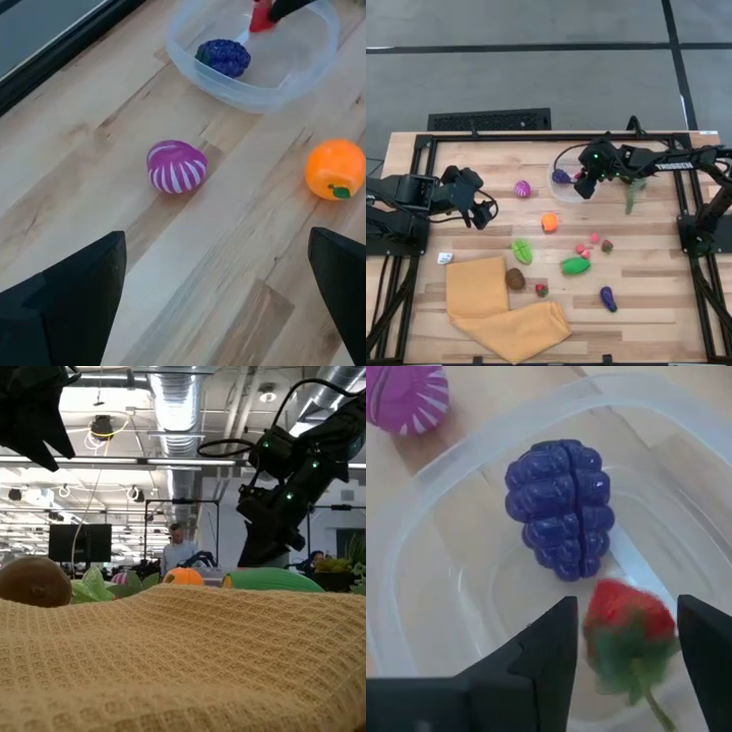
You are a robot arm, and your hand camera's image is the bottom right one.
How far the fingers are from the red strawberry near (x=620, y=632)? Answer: 1.1 cm
